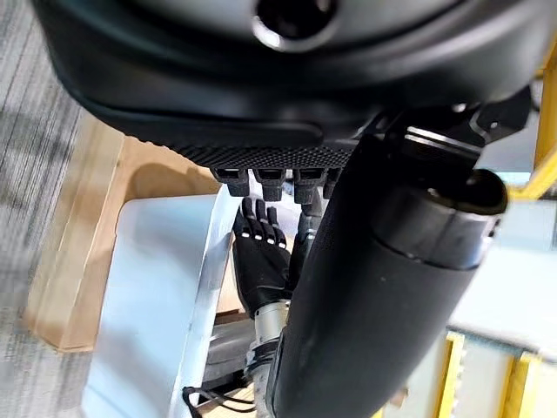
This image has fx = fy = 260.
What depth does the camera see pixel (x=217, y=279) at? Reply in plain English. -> The range from the camera to pixel (x=217, y=279) is 34.0 cm.
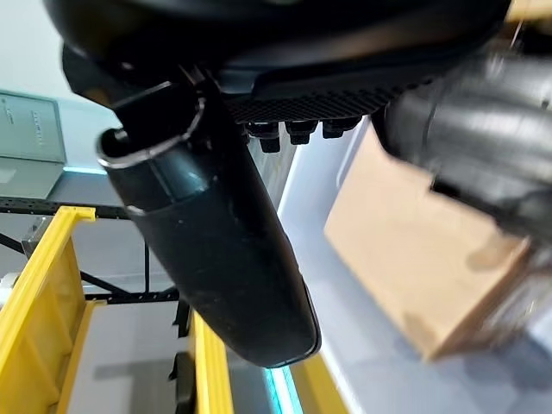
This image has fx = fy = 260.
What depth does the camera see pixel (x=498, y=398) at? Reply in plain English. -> The range from the camera to pixel (x=498, y=398) is 22.7 cm.
